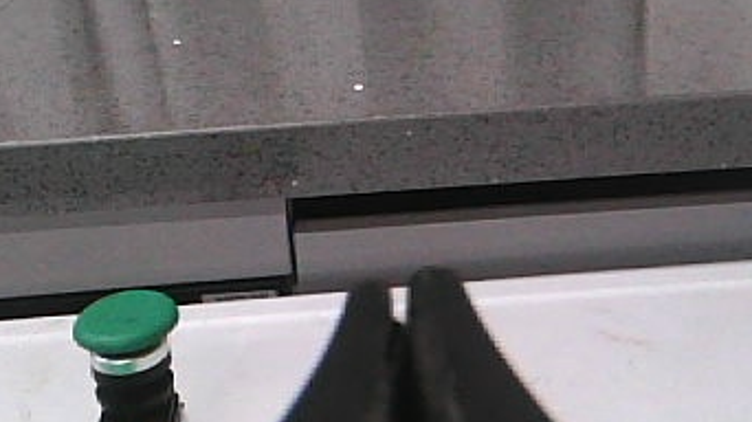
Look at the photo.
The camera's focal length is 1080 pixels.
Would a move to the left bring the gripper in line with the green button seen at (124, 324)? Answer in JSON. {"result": true}
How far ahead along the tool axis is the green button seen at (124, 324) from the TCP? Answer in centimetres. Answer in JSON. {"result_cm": 24.3}
